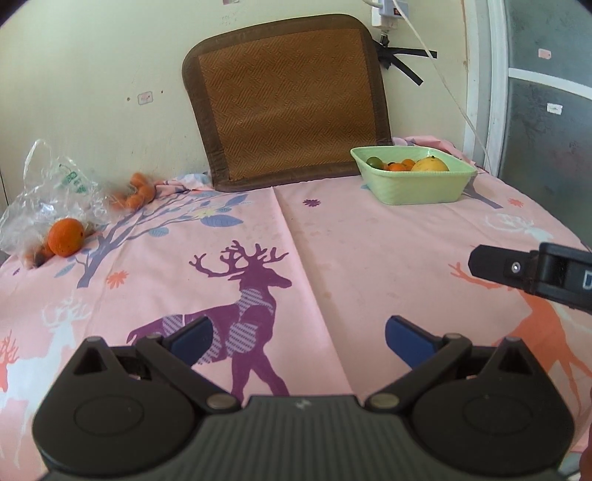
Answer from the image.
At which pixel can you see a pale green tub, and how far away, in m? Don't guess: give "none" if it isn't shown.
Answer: (418, 188), 0.354 meters
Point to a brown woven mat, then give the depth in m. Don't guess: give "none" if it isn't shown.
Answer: (289, 99), 0.489 meters
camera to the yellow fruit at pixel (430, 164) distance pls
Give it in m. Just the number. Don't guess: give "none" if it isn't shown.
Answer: 0.356
